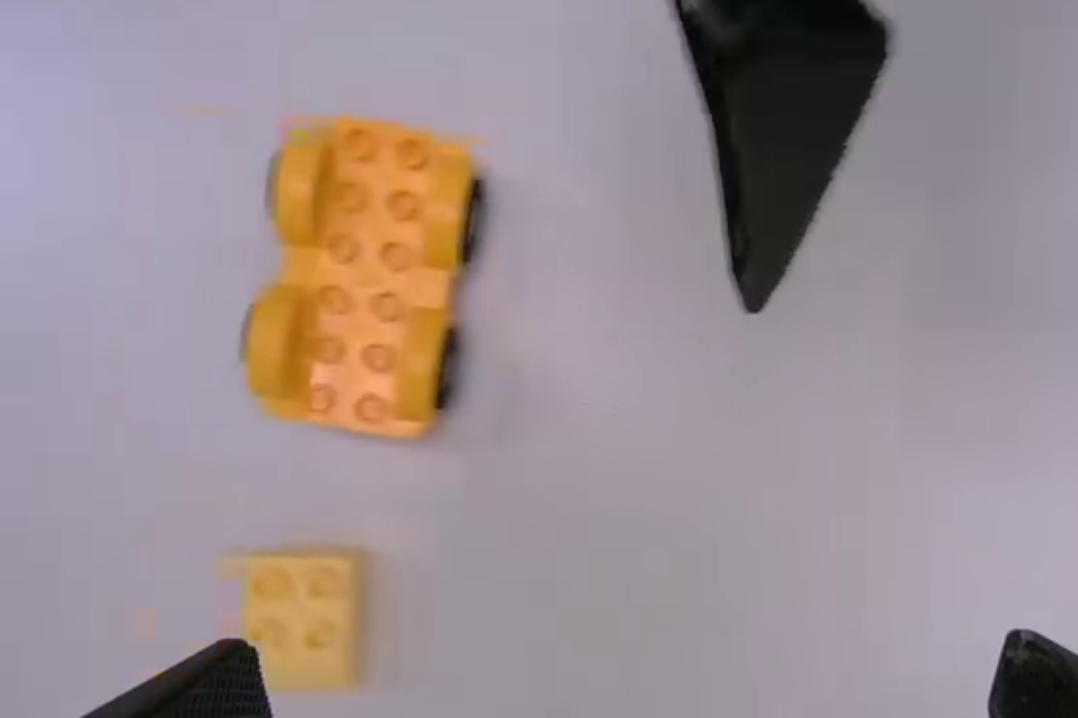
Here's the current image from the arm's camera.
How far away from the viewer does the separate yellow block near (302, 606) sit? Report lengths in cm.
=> 23.1cm
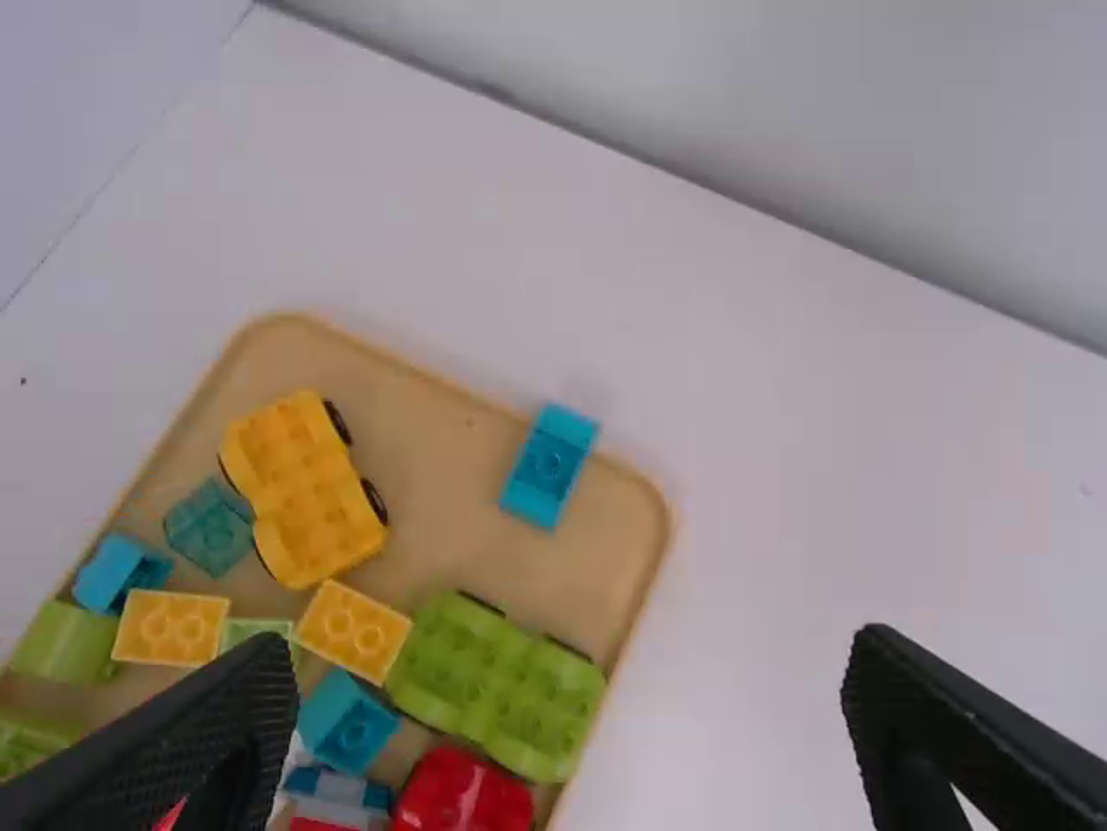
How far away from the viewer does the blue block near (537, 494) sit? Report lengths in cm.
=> 34.2cm
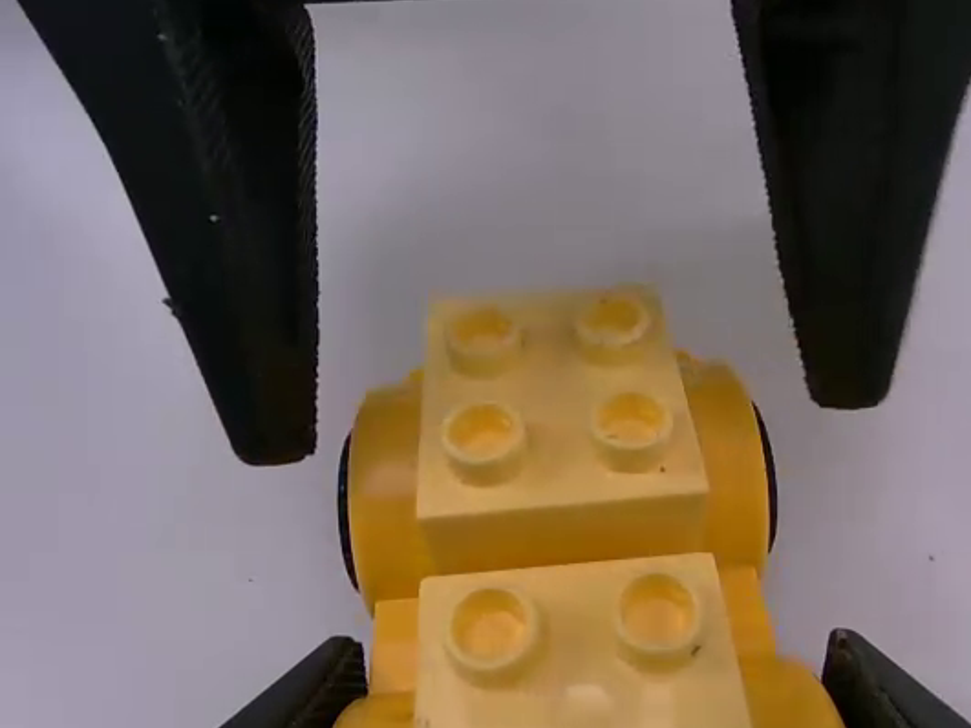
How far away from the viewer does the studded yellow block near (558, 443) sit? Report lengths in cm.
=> 8.2cm
